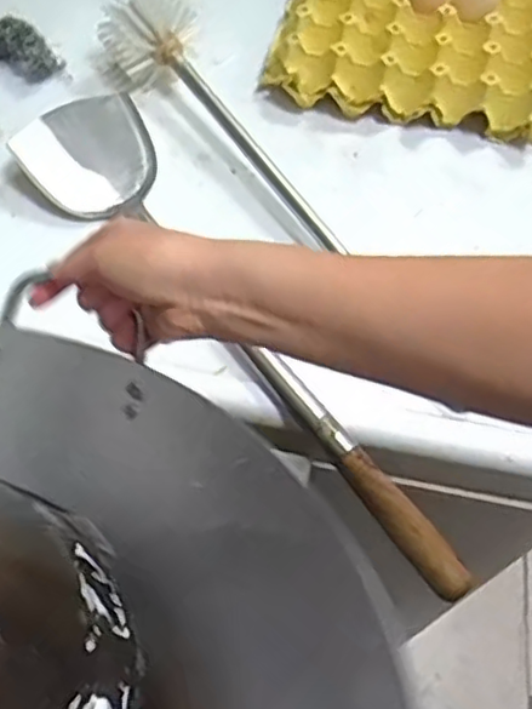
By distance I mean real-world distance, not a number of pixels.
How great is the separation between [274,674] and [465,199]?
0.570 m

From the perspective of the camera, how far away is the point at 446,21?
0.836 meters

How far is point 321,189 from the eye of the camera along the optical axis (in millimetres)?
808

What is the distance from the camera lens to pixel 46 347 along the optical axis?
48.2cm

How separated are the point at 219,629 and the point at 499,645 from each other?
117.0 centimetres

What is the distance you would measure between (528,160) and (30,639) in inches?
26.51

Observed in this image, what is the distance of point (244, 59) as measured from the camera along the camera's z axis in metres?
0.842

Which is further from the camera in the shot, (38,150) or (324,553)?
(38,150)

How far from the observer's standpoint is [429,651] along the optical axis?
140.5cm

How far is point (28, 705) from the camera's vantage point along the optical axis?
41.7cm

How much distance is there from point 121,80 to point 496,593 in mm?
1168

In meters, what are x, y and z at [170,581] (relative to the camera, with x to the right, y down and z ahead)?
(-0.056, 0.130, 0.441)

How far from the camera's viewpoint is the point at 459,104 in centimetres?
79.5

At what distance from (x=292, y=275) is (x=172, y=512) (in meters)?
0.164

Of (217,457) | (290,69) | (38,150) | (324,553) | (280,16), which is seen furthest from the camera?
(280,16)

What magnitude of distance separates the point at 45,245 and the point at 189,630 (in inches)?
15.69

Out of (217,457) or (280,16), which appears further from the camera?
(280,16)

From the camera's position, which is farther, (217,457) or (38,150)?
(38,150)

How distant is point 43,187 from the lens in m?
0.696

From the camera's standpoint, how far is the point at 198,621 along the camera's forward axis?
0.427m

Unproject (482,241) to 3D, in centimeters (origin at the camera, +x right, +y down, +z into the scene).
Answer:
(23.3, -12.2, 82.2)

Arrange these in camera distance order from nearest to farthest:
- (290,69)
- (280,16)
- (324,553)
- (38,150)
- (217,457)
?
(324,553), (217,457), (38,150), (290,69), (280,16)

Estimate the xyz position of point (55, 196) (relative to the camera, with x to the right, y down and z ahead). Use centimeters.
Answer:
(-19.8, -14.8, 69.7)
